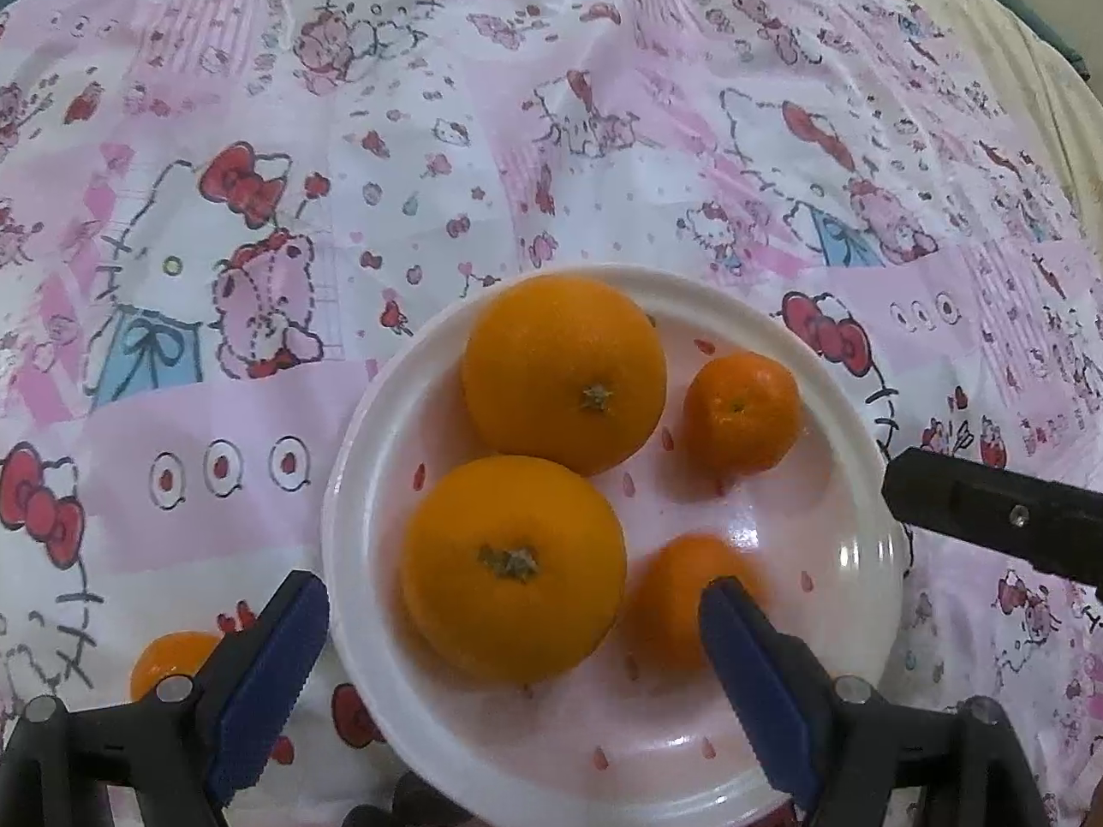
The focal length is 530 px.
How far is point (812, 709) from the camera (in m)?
0.06
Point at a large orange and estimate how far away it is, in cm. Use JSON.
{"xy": [563, 366], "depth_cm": 14.0}
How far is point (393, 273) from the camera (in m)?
0.19
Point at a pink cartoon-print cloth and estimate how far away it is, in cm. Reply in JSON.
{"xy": [277, 127], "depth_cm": 20.7}
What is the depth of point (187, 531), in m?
0.15
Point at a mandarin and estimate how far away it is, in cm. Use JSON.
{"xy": [744, 413], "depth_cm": 16.2}
